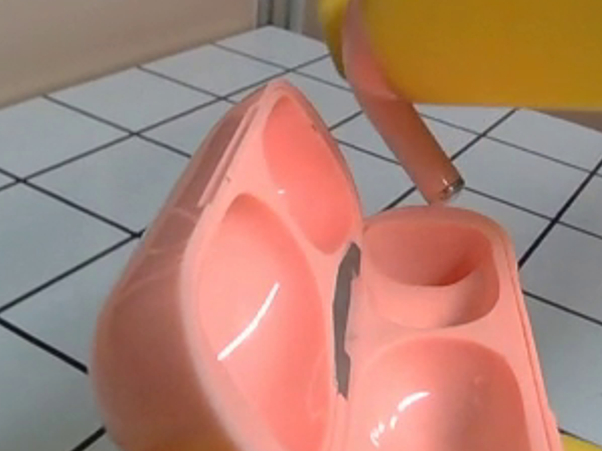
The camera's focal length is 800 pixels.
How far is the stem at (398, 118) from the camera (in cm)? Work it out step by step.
True size ≈ 2.6 cm
Opposite edges: (346, 13), (441, 202)
Size in pixels = √((441 - 346)² + (202 - 13)²) = 212 px
Distance from the camera = focal length × true size / size in pixels = 800 × 2.6 / 212 = 9.8 cm
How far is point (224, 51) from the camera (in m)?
0.78
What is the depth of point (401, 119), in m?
0.10
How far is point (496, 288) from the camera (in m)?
0.09
